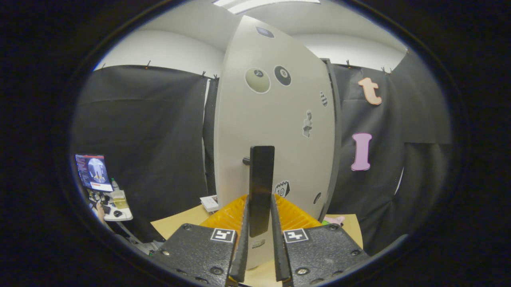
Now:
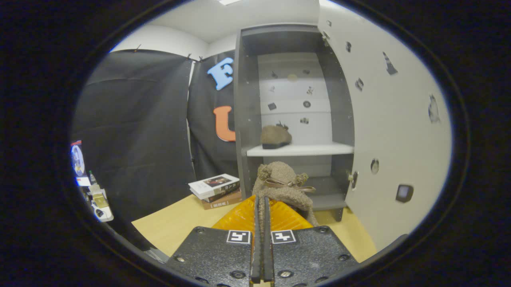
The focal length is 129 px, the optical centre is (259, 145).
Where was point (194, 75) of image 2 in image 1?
[209, 94]
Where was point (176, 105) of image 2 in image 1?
[192, 125]
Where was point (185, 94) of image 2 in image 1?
[201, 114]
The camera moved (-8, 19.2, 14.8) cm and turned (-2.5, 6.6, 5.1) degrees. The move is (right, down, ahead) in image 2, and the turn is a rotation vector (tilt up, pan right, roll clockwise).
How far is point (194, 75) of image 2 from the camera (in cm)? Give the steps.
Same point in image 1: (209, 94)
Lens distortion: too large to triangulate
Depth by eye ≈ 100.2 cm
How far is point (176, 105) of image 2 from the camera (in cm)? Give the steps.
Same point in image 1: (192, 125)
Lens distortion: too large to triangulate
Depth by eye ≈ 90.4 cm
